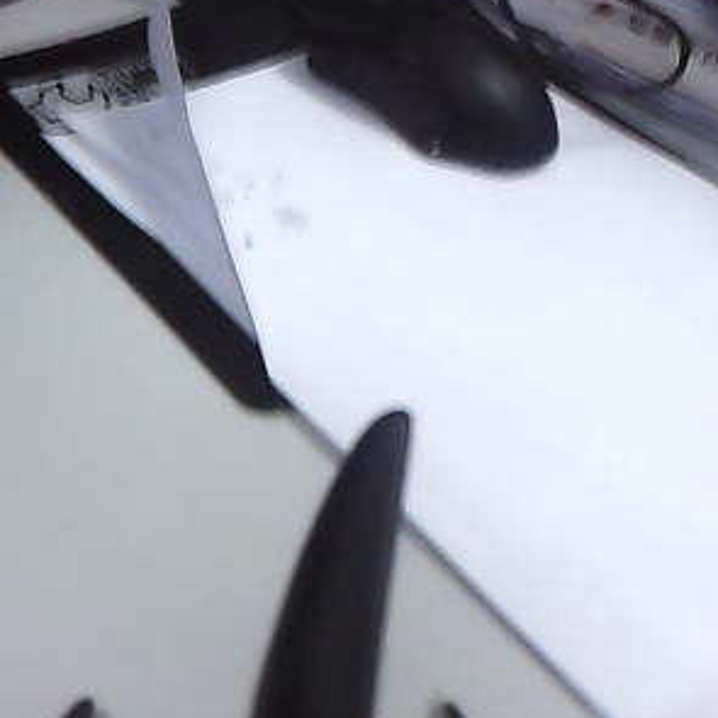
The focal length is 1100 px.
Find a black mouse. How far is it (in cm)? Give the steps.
Position in the image: (395, 35)
Edge pixels: (375, 112), (473, 11)
Size in the image = sqrt((473 - 375)^2 + (112 - 11)^2) = 141 px
Real size: about 5.9 cm
Depth = focal length * real size / size in the image = 1100 * 5.9 / 141 = 46.0 cm
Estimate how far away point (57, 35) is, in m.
0.447
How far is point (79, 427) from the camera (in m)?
0.287
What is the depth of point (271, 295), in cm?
34.1
